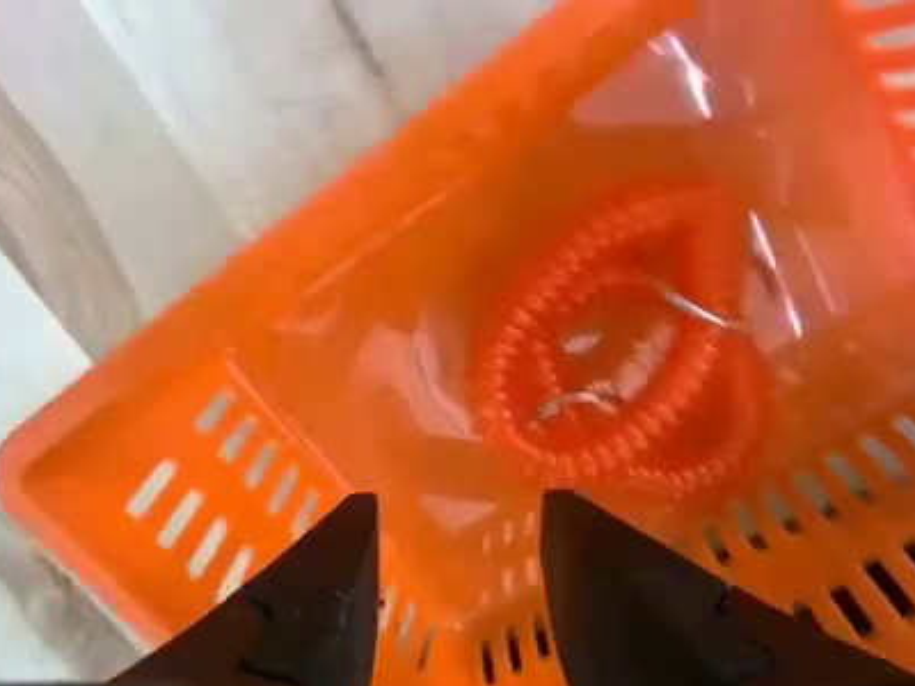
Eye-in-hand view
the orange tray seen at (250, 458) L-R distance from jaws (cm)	4.1 to the left
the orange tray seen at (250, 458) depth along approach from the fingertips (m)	0.038
